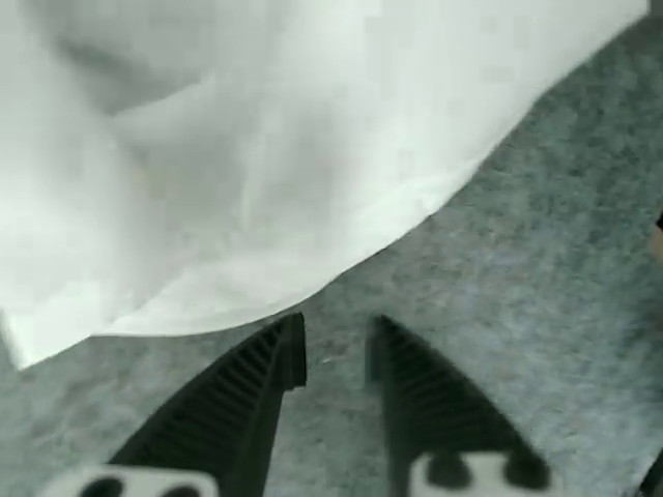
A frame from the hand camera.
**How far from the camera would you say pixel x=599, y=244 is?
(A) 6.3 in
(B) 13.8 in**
A

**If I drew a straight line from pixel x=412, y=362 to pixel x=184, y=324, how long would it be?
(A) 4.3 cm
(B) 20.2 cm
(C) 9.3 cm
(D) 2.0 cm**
C

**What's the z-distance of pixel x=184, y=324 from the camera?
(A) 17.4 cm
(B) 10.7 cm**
A

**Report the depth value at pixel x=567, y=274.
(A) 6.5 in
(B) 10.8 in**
A

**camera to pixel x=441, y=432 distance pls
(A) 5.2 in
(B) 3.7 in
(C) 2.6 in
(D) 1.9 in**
B

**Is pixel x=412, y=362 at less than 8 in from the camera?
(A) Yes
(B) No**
A

